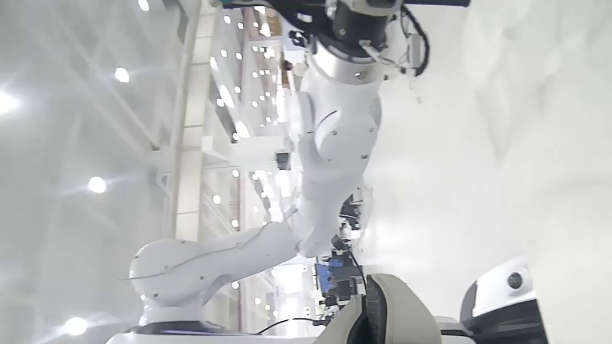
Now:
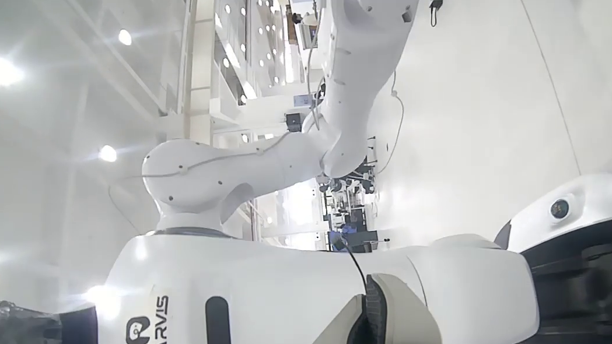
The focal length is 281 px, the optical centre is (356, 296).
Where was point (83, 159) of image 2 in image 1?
[71, 190]
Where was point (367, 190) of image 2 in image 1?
[353, 227]
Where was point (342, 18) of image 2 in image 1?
[306, 165]
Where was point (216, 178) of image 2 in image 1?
[198, 274]
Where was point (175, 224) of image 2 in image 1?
[158, 318]
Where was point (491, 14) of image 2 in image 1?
[463, 82]
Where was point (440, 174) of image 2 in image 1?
[418, 220]
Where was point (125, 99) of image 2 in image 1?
[118, 133]
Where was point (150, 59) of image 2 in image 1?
[146, 96]
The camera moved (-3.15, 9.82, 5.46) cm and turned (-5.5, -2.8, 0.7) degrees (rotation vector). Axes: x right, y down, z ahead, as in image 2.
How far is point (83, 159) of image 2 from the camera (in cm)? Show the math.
In image 1: (71, 190)
Lens distortion: too large to triangulate
Depth by eye ≈ 285.9 cm
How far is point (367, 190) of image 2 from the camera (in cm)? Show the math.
In image 1: (353, 227)
Lens distortion: small
Without the rotation = (353, 227) rotated by (5.5, 2.8, -0.7) degrees = (366, 198)
Shift in y = 198 − 190 = 8 px, too small to triangulate
Depth by eye ≈ 439.4 cm
